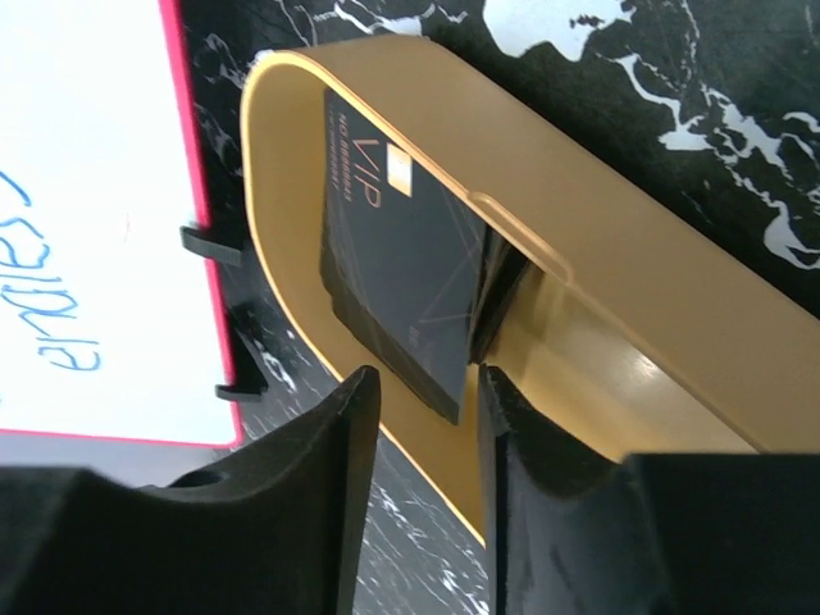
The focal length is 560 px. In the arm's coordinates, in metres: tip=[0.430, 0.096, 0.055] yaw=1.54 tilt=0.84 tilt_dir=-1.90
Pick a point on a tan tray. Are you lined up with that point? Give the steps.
Tan tray: at (655, 346)
Where the gripper would land if lowered vertically: (453, 360)
Gap right in the image ~ 0.058 m
Gap up in the image ~ 0.048 m
Image right, in the arm's axes = (cos(yaw), sin(yaw)) = (cos(1.54), sin(1.54)) = (0.031, 1.000)
Image up, in the arm's axes = (-sin(yaw), cos(yaw)) = (-1.000, 0.031)
Move = gap right * image right + gap up * image up = 0.058 * (0.031, 1.000) + 0.048 * (-1.000, 0.031) = (-0.046, 0.059) m
Goal = tip + move = (0.430, 0.096) + (-0.046, 0.059) = (0.384, 0.155) m
Distance to move = sqrt((-0.046)**2 + 0.059**2) = 0.075 m
Lined up (within 0.02 m)? 0.075 >= 0.02, so no
